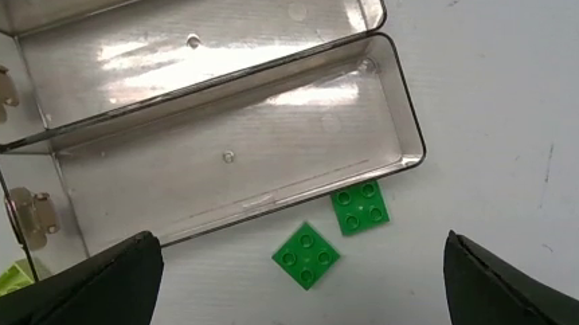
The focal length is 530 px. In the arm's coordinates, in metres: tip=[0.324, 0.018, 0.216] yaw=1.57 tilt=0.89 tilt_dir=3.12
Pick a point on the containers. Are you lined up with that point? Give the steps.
Containers: at (411, 132)
Where the gripper would land if it went straight down: (305, 211)
Gap right in the image ≈ 0.070 m
Gap up in the image ≈ 0.053 m
Image right, in the arm's axes = (cos(yaw), sin(yaw)) = (cos(1.57), sin(1.57)) = (0.001, 1.000)
Image up, in the arm's axes = (-sin(yaw), cos(yaw)) = (-1.000, 0.001)
Move = gap right × image right + gap up × image up = 0.070 × (0.001, 1.000) + 0.053 × (-1.000, 0.001) = (-0.053, 0.070) m
New position = tip + move = (0.324, 0.018) + (-0.053, 0.070) = (0.271, 0.088) m
Length of the move = √((-0.053)² + 0.070²) = 0.088 m
Lined up (within 0.02 m)? 0.088 ≥ 0.02, so no
